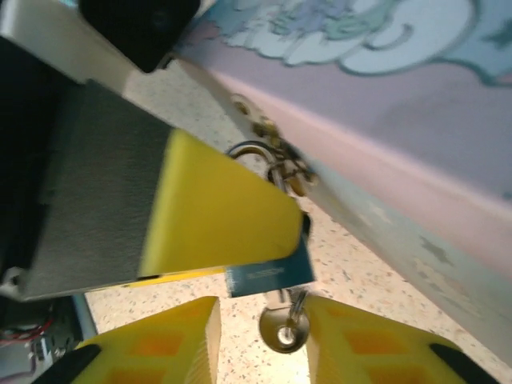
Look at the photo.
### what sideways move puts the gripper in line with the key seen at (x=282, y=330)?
right by 0.005 meters

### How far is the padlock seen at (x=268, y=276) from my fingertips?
0.015 meters

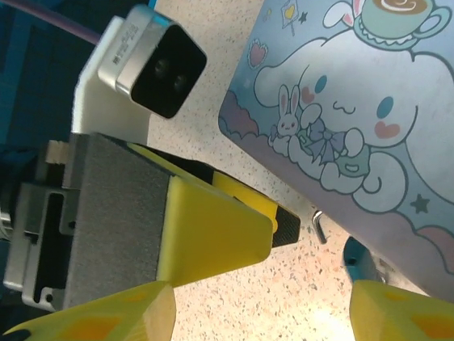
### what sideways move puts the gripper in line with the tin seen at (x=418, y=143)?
right by 0.051 meters

